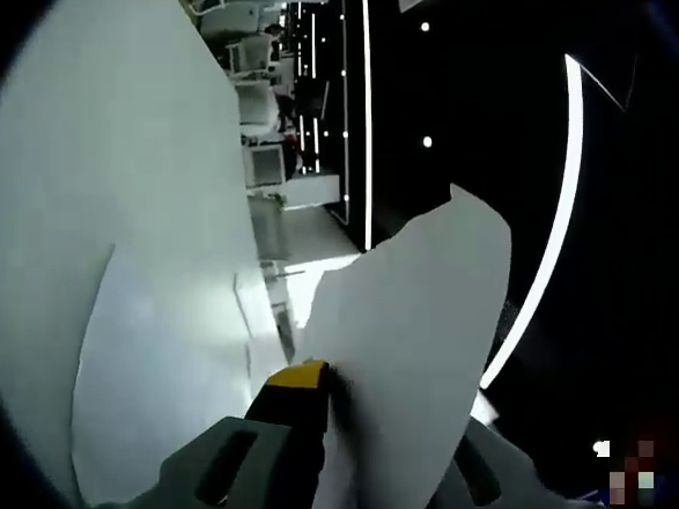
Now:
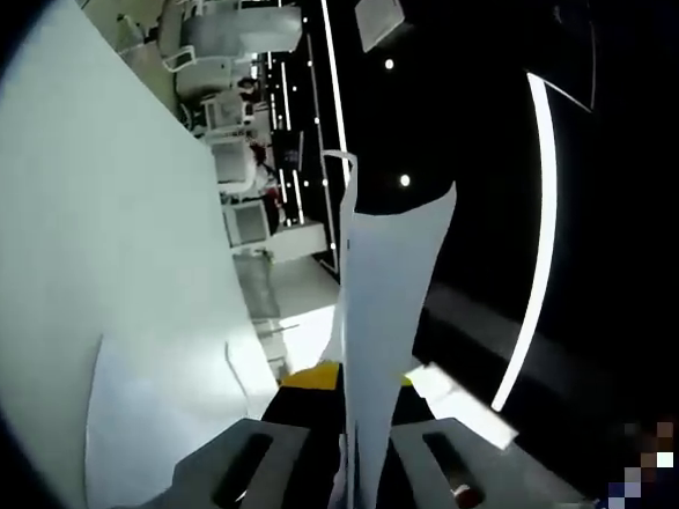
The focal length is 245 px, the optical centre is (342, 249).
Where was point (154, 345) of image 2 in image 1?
[162, 270]
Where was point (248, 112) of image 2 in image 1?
[273, 58]
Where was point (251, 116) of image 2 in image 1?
[276, 62]
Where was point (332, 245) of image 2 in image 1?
[345, 197]
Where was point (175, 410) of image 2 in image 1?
[177, 343]
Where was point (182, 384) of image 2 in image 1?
[187, 316]
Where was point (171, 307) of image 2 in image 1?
[184, 233]
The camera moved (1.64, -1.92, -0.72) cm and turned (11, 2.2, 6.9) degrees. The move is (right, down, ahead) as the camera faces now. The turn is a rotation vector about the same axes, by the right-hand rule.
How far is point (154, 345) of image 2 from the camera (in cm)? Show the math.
Same point in image 1: (162, 270)
Lens distortion: too large to triangulate
Depth by eye ≈ 15.7 cm
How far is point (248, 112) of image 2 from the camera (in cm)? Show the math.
Same point in image 1: (273, 58)
Lens distortion: too large to triangulate
Depth by eye ≈ 327.4 cm
